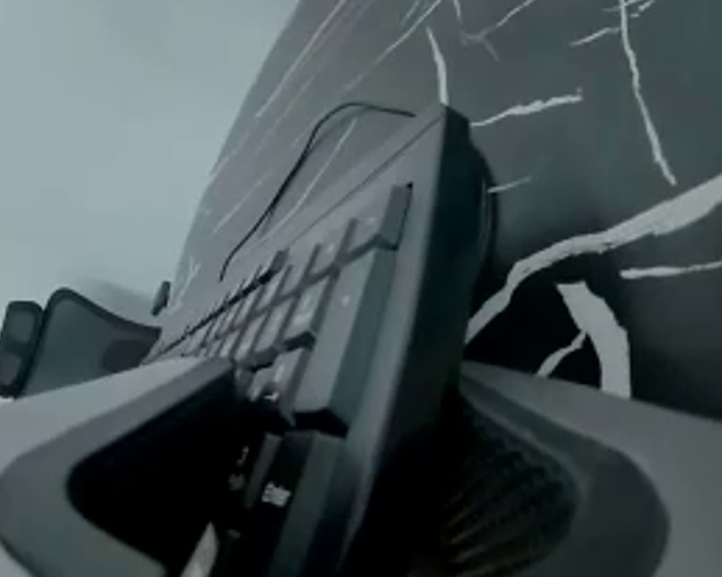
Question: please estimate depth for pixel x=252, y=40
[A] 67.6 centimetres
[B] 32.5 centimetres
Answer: [A] 67.6 centimetres

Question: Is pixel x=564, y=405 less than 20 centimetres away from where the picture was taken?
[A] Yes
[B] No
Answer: [A] Yes

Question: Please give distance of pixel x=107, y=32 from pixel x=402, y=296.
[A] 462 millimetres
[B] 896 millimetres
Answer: [B] 896 millimetres

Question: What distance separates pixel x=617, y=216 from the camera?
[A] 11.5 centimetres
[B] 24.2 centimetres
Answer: [A] 11.5 centimetres

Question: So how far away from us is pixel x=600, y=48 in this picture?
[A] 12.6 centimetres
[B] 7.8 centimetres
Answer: [A] 12.6 centimetres

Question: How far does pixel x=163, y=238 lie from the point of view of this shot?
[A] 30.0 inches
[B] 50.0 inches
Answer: [B] 50.0 inches

